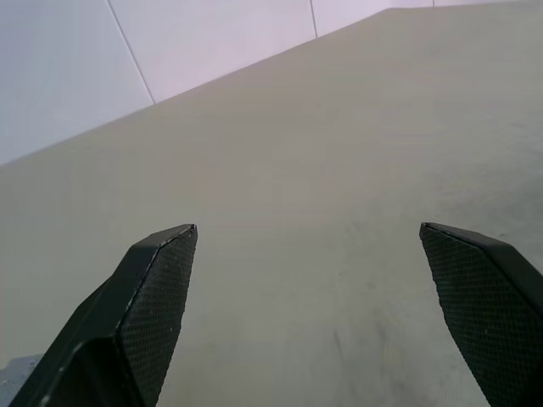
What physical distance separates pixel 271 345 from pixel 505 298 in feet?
0.36

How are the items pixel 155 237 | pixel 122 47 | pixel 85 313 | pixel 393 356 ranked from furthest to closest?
pixel 122 47, pixel 393 356, pixel 155 237, pixel 85 313

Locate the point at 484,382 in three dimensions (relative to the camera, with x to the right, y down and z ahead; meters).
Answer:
(0.047, 0.039, 0.073)

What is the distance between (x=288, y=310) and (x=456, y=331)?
97 millimetres

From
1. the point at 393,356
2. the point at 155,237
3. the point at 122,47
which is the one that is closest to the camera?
the point at 155,237

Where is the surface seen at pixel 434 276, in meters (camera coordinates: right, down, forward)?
(0.047, 0.021, 0.097)

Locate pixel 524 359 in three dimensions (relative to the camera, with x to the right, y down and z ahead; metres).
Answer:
(0.047, 0.029, 0.062)

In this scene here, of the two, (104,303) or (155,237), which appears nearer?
(104,303)

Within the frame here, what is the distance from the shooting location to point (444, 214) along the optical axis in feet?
0.67

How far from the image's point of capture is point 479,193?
209mm

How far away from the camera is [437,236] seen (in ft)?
0.31

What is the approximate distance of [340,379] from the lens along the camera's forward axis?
13.8 cm

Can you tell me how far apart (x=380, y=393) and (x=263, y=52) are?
29.83 inches

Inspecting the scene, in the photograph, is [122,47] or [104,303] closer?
[104,303]

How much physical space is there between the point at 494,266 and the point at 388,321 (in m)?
0.09

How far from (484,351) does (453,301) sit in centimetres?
1.5

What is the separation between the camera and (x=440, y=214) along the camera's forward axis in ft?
0.67

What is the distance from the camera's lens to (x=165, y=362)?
7.6 centimetres

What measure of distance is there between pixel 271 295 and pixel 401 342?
0.07 metres

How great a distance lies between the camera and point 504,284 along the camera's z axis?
66mm

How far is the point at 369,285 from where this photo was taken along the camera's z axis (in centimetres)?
17.3

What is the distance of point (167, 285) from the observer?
7.8 cm

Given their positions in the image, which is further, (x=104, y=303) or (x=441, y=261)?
(x=441, y=261)
